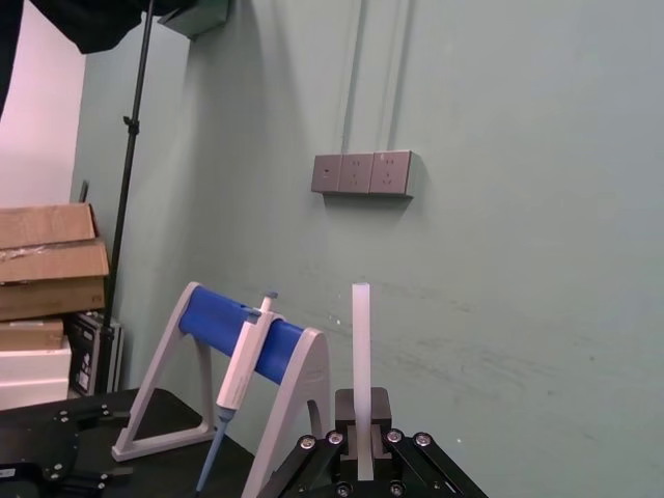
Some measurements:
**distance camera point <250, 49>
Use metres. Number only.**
1.20

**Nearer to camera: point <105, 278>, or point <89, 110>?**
point <105, 278>

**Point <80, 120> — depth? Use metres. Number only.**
2.23

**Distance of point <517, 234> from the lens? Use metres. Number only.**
0.68

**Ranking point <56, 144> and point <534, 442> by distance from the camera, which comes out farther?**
point <56, 144>

